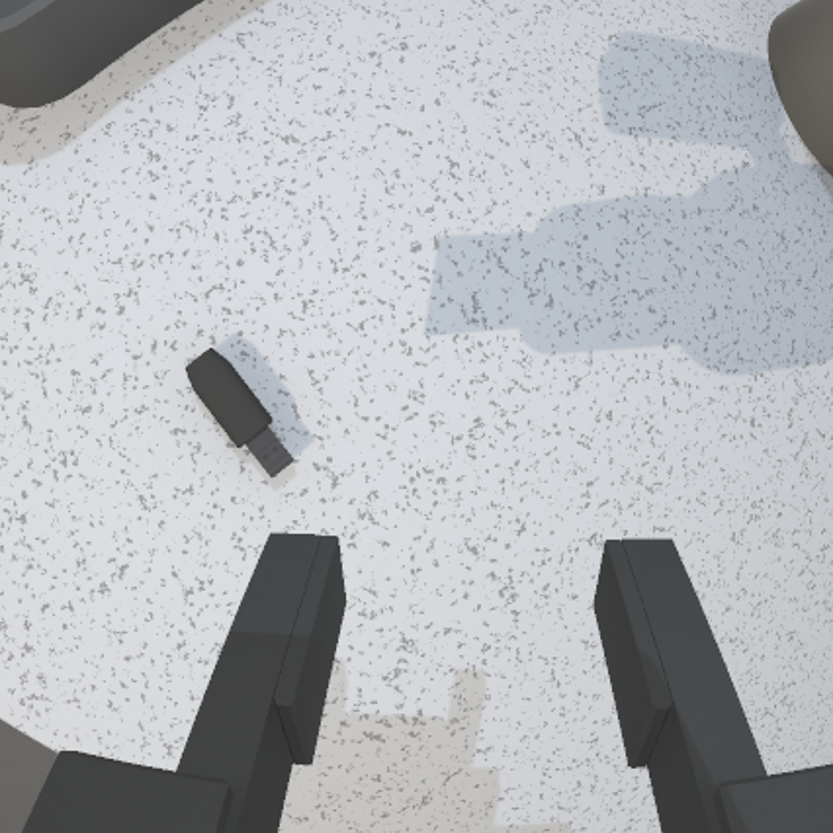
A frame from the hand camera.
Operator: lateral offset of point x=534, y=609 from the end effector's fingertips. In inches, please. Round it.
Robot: Right: 1 in
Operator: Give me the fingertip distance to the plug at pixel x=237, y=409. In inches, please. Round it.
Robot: 4 in
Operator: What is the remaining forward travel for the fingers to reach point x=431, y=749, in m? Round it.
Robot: 0.06 m
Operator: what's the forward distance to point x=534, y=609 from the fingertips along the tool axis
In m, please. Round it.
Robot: 0.09 m
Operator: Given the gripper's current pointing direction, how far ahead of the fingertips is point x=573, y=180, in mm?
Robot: 152 mm
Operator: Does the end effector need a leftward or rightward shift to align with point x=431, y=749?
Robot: Left
